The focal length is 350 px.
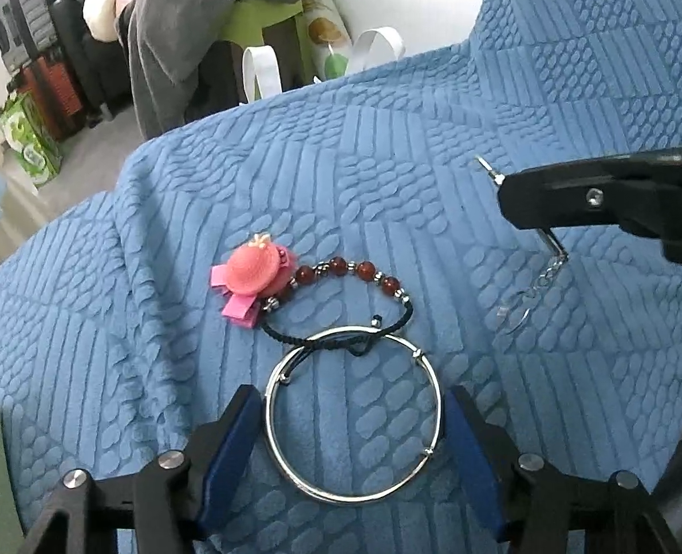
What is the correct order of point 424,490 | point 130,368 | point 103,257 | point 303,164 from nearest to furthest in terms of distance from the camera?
1. point 424,490
2. point 130,368
3. point 103,257
4. point 303,164

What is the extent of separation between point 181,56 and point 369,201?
1.708ft

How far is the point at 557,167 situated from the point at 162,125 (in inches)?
30.58

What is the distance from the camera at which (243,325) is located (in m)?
0.135

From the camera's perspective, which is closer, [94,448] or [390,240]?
[94,448]

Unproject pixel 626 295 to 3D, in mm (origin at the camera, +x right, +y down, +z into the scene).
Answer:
(158, 7, 147)

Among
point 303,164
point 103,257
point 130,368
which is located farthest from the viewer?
point 303,164

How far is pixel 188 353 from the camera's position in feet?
0.428

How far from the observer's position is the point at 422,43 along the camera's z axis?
498 millimetres

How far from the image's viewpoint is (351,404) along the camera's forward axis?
122mm

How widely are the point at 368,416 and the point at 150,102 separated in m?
0.758

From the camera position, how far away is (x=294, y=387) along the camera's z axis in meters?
0.125

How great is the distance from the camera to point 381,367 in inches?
5.10

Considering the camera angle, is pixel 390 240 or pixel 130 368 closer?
pixel 130 368

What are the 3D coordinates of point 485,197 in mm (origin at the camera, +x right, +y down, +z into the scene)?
(83, -47, 187)

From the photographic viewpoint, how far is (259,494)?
102mm

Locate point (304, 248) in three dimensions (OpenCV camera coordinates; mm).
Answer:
(-17, -13, 162)

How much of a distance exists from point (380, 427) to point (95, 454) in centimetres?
11.9

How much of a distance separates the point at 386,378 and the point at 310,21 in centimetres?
75.8

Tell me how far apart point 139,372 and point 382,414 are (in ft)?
0.327

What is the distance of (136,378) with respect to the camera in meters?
0.123

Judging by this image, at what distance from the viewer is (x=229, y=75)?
64.0cm

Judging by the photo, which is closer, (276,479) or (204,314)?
(276,479)
